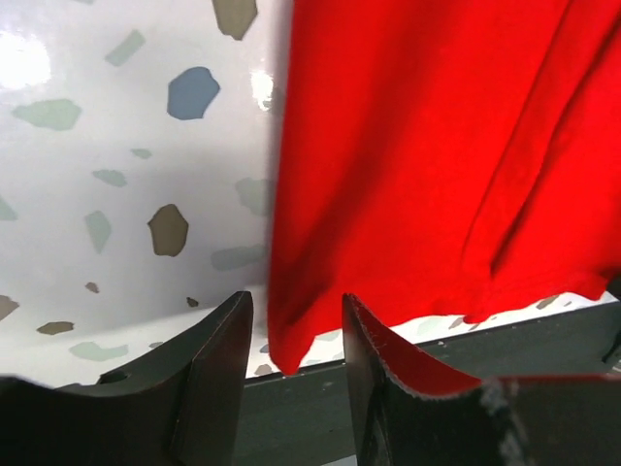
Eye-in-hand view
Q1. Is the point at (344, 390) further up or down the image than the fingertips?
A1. down

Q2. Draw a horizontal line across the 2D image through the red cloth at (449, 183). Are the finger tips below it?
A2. yes

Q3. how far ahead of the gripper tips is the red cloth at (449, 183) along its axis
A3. 37 millimetres

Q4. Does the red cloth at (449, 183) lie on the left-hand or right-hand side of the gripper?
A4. right

